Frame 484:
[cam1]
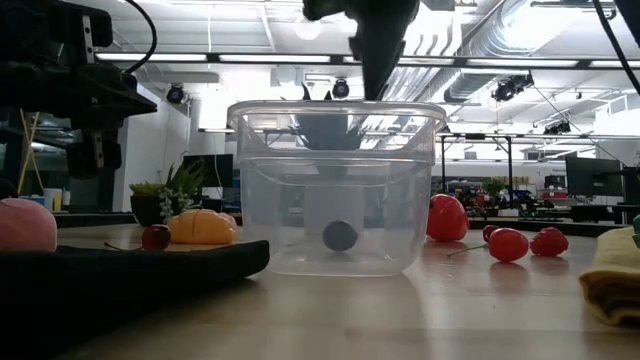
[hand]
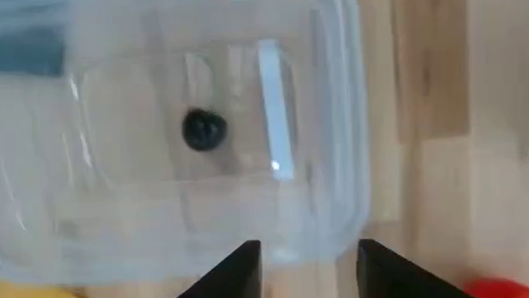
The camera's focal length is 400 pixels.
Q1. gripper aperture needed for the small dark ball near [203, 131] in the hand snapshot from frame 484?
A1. 2.5 cm

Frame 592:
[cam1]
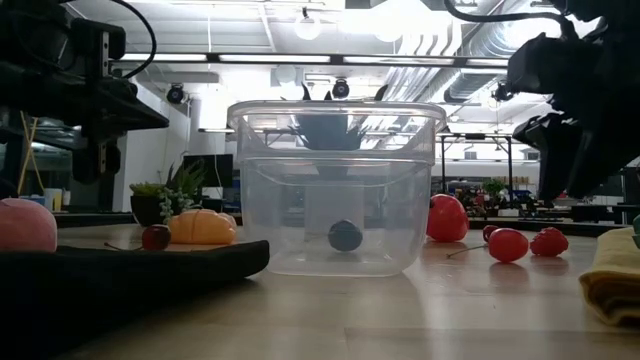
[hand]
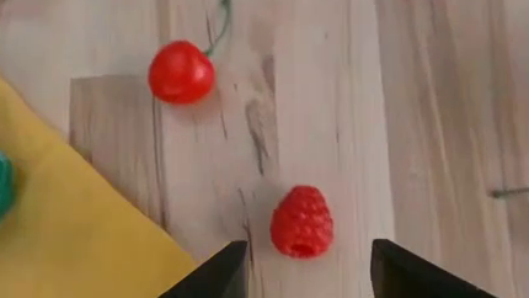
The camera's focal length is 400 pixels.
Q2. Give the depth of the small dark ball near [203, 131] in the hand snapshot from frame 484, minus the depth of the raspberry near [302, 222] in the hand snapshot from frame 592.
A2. 9.2 cm

